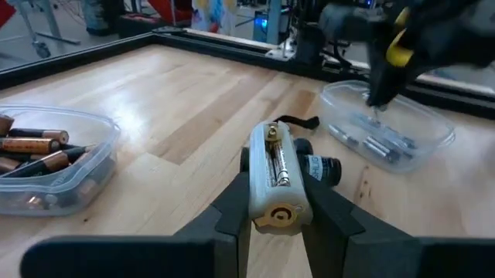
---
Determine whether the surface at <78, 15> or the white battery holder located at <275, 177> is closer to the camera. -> The white battery holder located at <275, 177>
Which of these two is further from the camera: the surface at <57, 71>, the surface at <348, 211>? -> The surface at <57, 71>
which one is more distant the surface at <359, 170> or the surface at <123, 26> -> The surface at <123, 26>
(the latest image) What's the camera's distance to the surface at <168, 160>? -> Roughly 0.262 meters
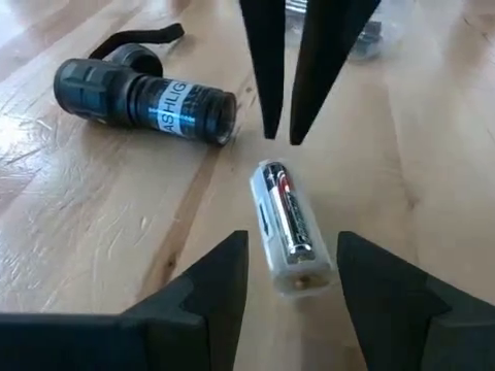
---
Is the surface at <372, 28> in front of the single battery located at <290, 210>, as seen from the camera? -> No
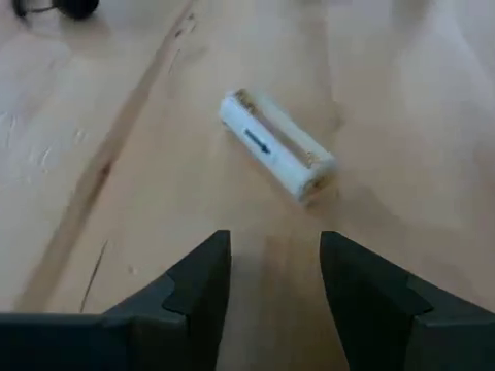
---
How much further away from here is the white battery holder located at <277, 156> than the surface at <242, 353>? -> Roughly 0.027 meters
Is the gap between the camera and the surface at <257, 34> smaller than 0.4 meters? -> Yes
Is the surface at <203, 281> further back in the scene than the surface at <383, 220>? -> No
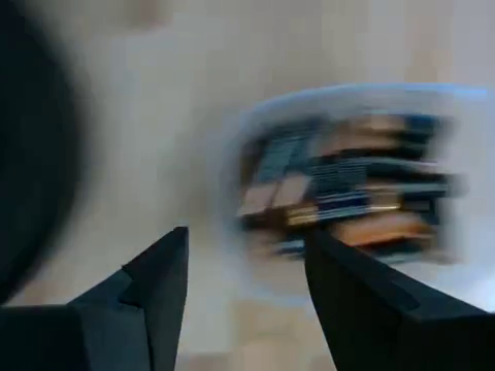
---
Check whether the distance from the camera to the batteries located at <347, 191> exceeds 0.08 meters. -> Yes
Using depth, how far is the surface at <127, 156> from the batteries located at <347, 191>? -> Roughly 0.116 meters
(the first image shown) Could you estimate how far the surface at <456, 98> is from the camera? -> Roughly 0.406 meters
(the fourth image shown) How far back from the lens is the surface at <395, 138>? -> Roughly 0.182 meters
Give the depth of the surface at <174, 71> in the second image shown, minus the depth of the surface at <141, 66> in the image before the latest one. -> 0.064 meters
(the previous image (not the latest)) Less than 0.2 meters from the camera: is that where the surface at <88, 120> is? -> Yes
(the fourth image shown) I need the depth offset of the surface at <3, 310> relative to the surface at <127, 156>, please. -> Roughly -0.138 meters
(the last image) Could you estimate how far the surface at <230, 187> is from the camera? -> Roughly 0.185 meters
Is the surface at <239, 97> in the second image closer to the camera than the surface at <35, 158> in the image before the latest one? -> No
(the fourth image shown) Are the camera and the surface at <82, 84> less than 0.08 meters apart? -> No
